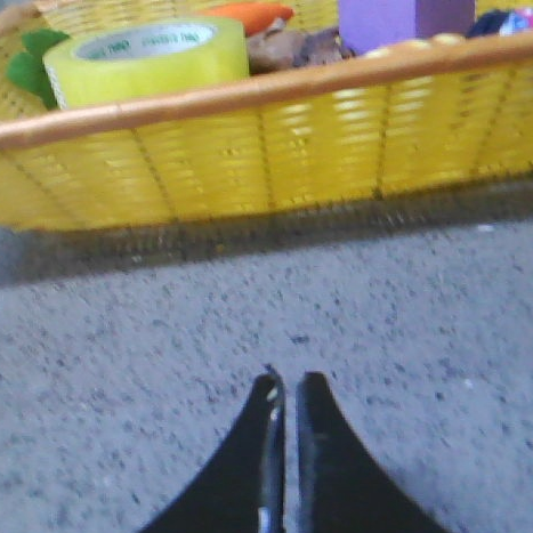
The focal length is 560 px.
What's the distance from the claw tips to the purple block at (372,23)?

29.4 cm.

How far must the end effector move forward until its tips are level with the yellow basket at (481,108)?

11.4 cm.

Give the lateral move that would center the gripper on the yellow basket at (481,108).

Right: 7.4 cm.

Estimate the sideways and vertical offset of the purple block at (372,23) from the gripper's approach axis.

Right: 5.9 cm; up: 8.7 cm.

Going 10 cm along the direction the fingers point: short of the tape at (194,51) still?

Yes.

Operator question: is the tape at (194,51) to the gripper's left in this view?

Yes.

